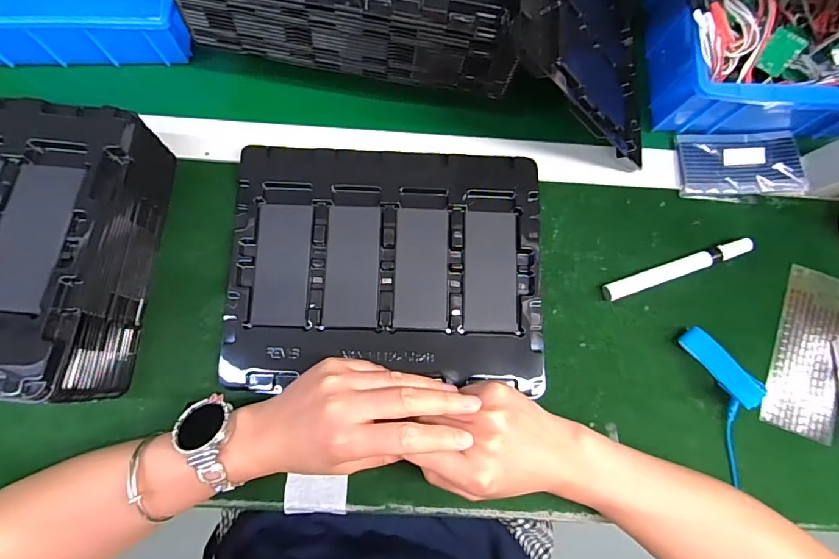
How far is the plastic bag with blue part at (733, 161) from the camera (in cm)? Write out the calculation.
Edges: (678, 170), (802, 166)
Actual size across the line of sight ≈ 11.8 cm
Apparent size = √((802 − 678)² + (170 − 166)²) = 124 px
Focal length ≈ 450 px
Depth = focal length × actual size ÷ apparent size = 450 × 11.8 ÷ 124 = 42.8 cm
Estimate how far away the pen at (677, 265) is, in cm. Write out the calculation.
Edges: (602, 295), (753, 242)
Actual size across the line of sight ≈ 14.6 cm
Apparent size = √((753 − 602)² + (295 − 242)²) = 160 px
Depth = focal length × actual size ÷ apparent size = 450 × 14.6 ÷ 160 = 41.1 cm
